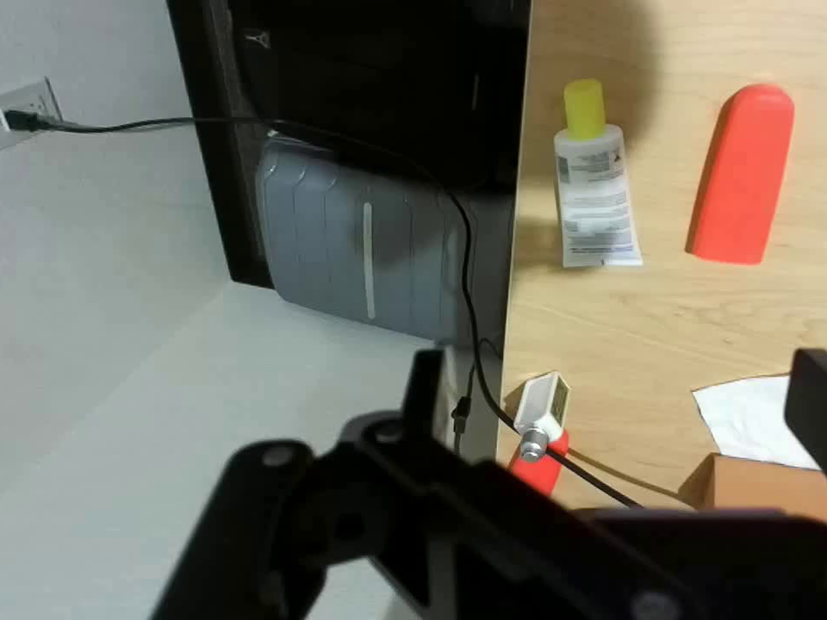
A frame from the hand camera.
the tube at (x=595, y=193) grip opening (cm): 4.2
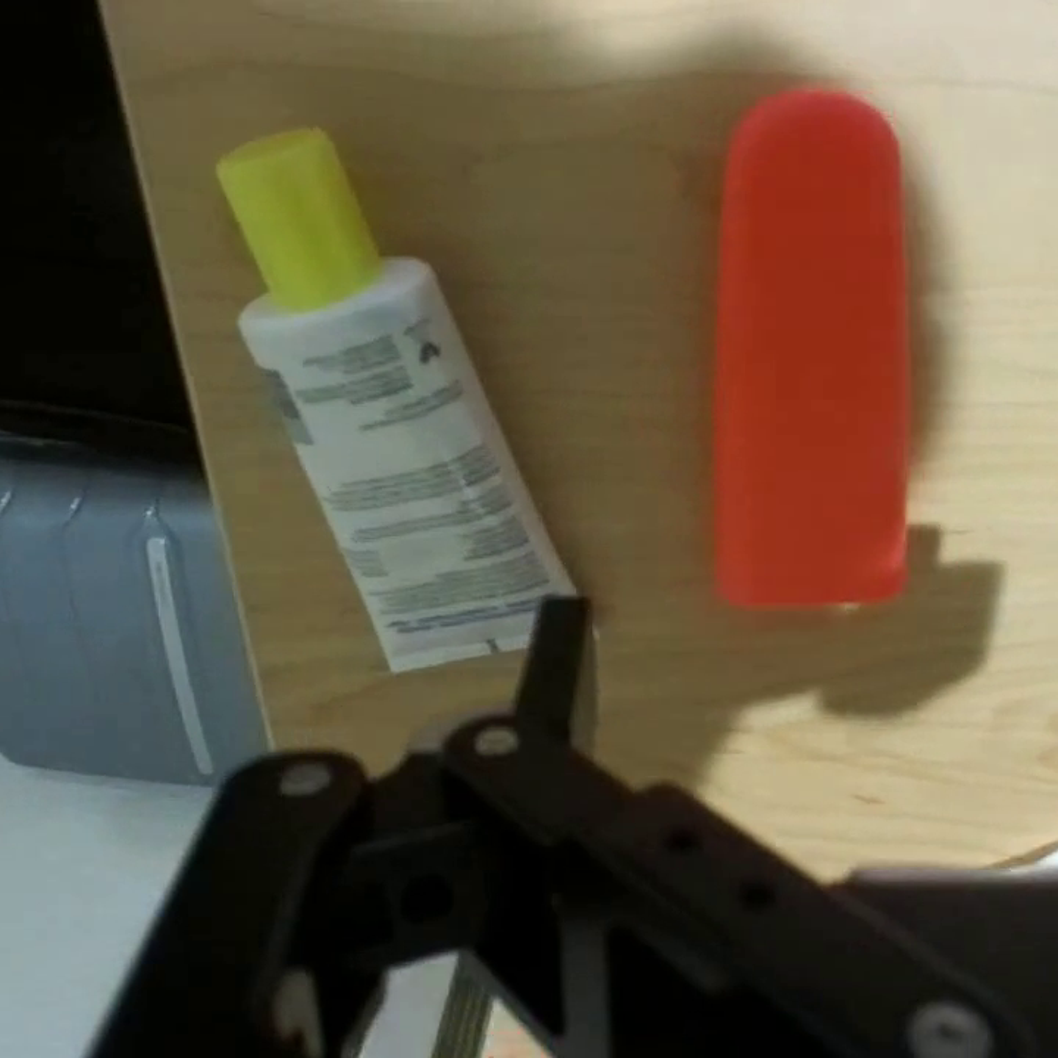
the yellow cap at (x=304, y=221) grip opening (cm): 2.1
